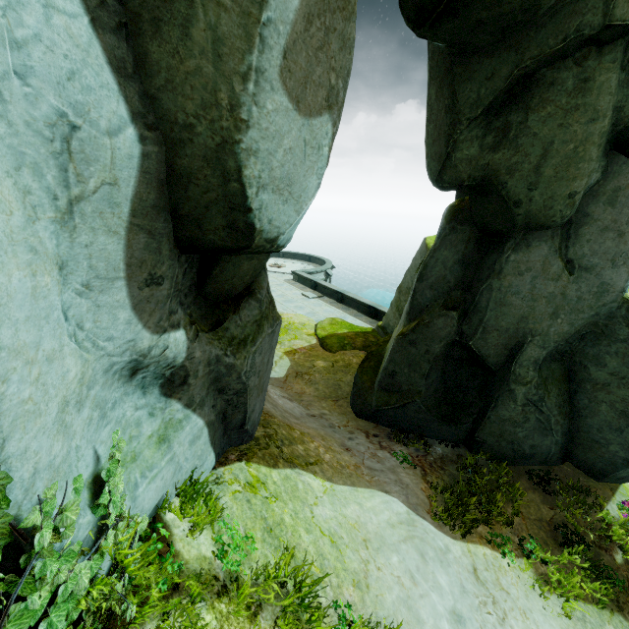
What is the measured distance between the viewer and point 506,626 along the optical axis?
17.2 ft

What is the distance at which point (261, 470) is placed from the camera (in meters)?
5.02

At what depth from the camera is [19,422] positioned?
179cm

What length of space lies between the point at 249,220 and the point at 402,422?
8282 millimetres

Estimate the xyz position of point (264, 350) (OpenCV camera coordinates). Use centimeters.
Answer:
(-80, 58, 505)

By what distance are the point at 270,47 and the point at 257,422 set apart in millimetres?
5368

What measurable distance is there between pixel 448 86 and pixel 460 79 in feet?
0.83

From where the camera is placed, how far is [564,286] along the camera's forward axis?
6.93 meters

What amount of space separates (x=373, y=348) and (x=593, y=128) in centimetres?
795

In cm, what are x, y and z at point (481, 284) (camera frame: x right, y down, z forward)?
(394, -71, 744)

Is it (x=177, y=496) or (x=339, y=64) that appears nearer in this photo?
(x=339, y=64)

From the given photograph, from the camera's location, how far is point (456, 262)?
7.92 metres

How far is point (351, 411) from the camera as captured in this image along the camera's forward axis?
10328 mm

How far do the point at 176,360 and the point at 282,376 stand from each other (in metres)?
9.03

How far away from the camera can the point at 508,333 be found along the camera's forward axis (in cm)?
748

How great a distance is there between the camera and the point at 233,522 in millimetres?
3932

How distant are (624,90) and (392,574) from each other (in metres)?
8.95

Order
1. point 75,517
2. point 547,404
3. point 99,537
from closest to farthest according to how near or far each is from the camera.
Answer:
point 75,517
point 99,537
point 547,404

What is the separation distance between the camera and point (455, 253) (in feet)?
26.0

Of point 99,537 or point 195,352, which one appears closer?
point 99,537

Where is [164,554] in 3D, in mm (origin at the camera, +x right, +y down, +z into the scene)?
(-1526, 2447, 3203)

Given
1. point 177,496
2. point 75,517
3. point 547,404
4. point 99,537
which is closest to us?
point 75,517

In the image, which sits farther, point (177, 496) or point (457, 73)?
point (457, 73)
